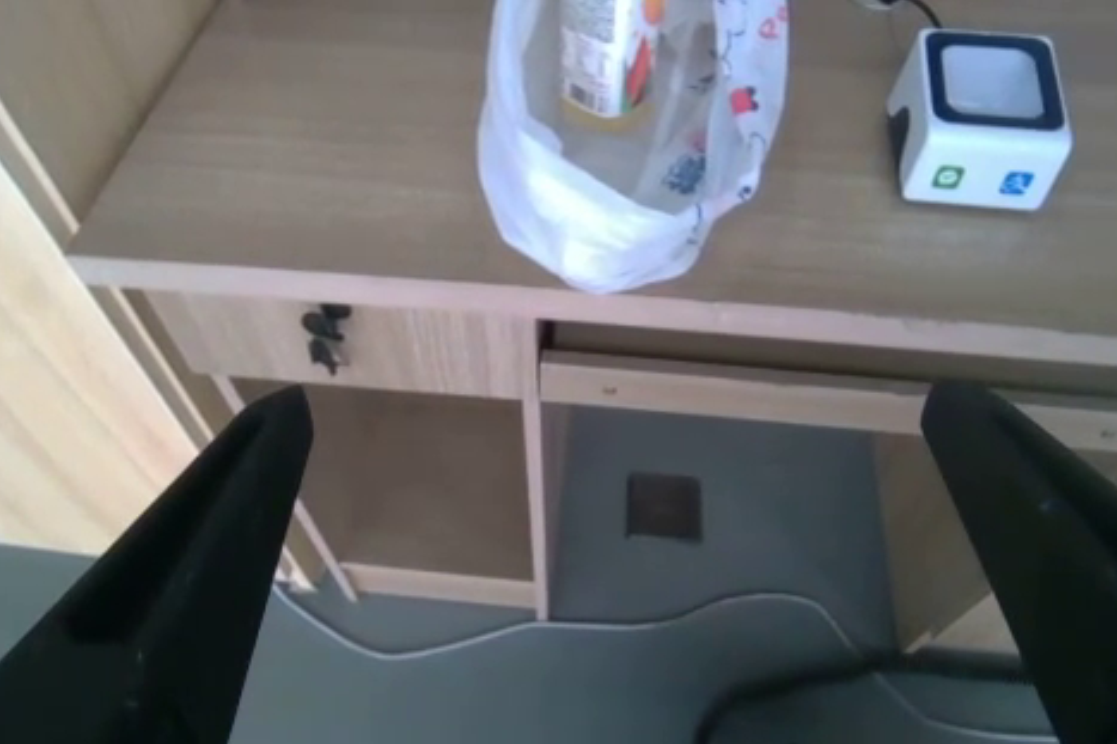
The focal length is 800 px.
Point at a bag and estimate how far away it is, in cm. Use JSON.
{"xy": [606, 199], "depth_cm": 44.4}
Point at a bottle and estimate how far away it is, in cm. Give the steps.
Position in the image: (606, 46)
Opposite edges: (563, 64), (654, 64)
Size in pixels = 654 − 563 = 91 px
True size ≈ 6.7 cm
Depth = focal length × true size / size in pixels = 800 × 6.7 / 91 = 58.9 cm
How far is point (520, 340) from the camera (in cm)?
59.4
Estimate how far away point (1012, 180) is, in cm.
54.2
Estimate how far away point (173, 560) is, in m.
0.093
